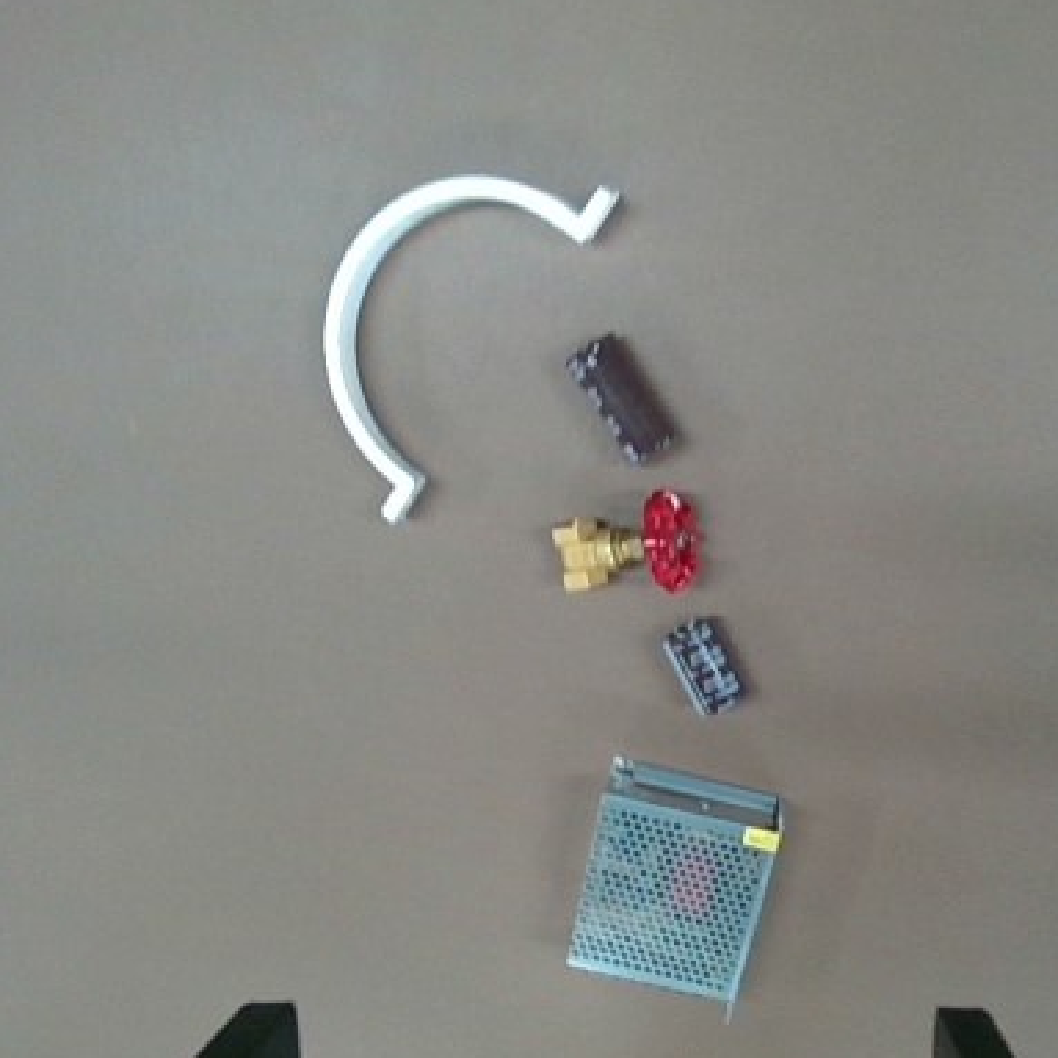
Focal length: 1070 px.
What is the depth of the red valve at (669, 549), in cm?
54.6
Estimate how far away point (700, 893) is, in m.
0.595
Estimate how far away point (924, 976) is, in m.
0.638
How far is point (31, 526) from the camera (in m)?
0.599
